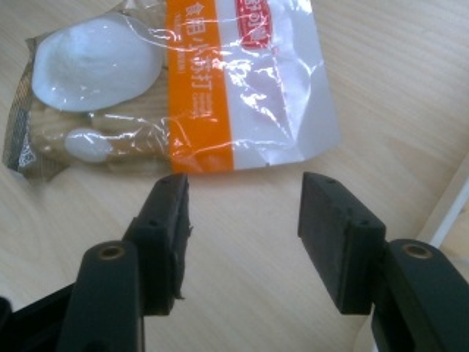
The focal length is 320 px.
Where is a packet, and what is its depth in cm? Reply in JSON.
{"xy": [179, 87], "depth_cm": 19.5}
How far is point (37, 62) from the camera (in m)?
0.215
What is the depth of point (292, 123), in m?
0.187
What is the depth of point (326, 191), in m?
0.087
